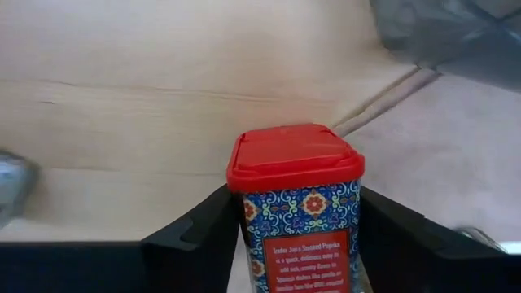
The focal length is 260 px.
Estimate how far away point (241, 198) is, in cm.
8.2
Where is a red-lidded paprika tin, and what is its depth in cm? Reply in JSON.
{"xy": [295, 203], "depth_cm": 8.1}
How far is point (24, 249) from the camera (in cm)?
3.5
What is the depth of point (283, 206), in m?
0.081
